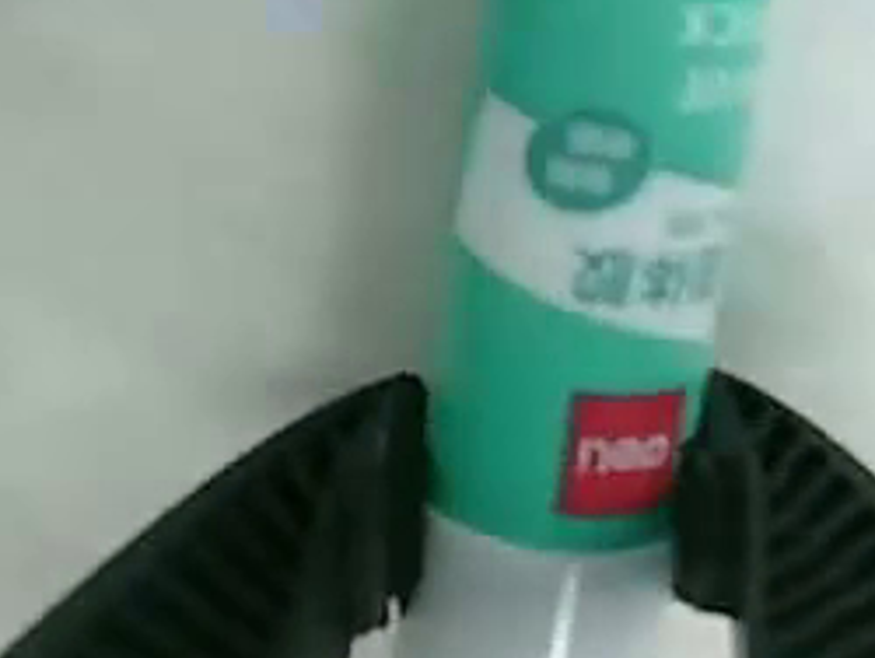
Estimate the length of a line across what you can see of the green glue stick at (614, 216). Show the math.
Physical span ≈ 2.2 cm
Opposite edges: (459, 196), (733, 232)
Span in the image = √((733 - 459)² + (232 - 196)²) = 276 px
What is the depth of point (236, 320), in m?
0.135
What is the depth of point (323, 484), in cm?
11.9
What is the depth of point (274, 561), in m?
0.111
